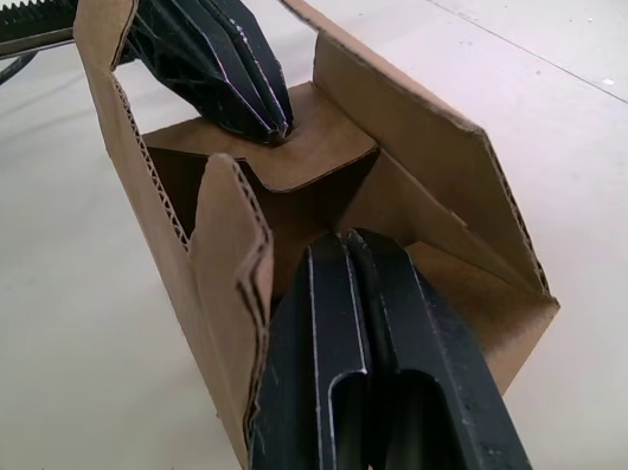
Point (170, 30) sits 12.8 cm from the camera.
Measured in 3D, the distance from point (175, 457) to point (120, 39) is 10.7 cm.
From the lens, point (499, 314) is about 9.2 cm away.
